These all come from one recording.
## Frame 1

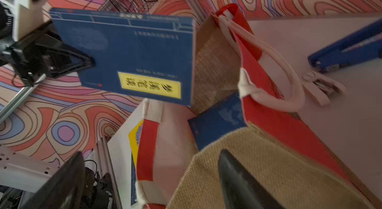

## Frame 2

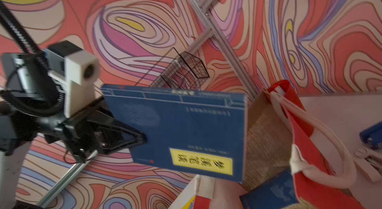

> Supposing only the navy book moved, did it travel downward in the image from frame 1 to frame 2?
yes
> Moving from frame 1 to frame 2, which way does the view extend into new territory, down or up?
up
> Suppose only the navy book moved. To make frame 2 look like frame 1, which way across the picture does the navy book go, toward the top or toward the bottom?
toward the top
